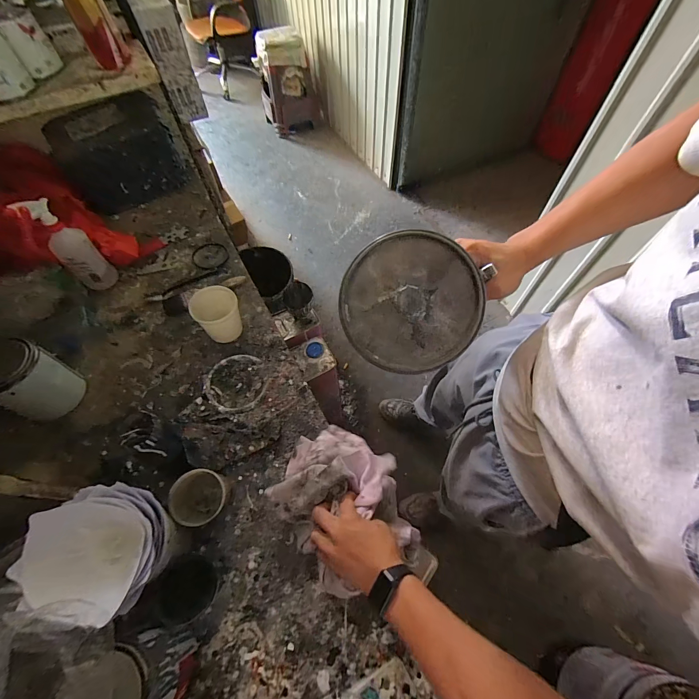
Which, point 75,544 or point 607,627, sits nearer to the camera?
point 75,544

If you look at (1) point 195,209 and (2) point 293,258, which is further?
(2) point 293,258

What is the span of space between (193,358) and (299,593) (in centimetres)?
47.5

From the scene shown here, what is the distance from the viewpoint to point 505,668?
29.4 centimetres

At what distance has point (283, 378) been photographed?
0.665 m

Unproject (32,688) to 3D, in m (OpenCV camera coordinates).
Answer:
(-0.328, 0.350, 0.332)

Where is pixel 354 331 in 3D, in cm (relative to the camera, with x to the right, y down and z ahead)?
(0.3, -1.3, 23.0)

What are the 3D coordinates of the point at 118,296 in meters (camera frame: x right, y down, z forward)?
(-0.540, -0.125, 0.750)

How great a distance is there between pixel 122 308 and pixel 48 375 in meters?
0.213

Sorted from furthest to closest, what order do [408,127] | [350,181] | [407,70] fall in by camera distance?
[350,181], [408,127], [407,70]

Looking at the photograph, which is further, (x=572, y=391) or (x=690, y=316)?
(x=572, y=391)

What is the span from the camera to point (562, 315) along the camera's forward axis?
356mm

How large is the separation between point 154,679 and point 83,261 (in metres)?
0.738

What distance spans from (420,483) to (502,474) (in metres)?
0.773

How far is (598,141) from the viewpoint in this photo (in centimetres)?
102.1

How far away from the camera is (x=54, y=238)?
0.639 m

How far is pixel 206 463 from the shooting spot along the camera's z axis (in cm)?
55.7

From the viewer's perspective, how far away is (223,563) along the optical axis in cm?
49.1

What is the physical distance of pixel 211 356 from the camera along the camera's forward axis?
0.680 meters

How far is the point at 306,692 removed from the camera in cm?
42.2

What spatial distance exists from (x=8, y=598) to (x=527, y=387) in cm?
65.2

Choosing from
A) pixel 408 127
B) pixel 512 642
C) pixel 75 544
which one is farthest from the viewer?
pixel 408 127

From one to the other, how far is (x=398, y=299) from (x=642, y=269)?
20.7 cm
